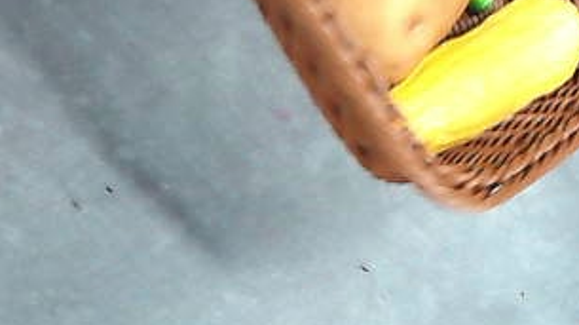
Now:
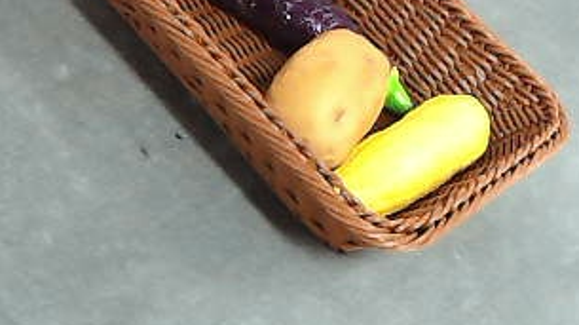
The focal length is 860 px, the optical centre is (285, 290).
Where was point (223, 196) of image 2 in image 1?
[152, 246]
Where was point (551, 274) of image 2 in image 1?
[469, 317]
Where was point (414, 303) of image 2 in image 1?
out of view
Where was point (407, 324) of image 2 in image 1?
out of view
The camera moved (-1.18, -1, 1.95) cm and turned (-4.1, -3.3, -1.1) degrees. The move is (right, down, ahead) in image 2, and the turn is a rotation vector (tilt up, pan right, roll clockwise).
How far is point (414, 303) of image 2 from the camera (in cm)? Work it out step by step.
In image 1: out of view, so can't triangulate
Estimated depth ≈ 47.3 cm
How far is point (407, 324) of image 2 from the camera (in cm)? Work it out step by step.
In image 1: out of view, so can't triangulate
Estimated depth ≈ 46.3 cm
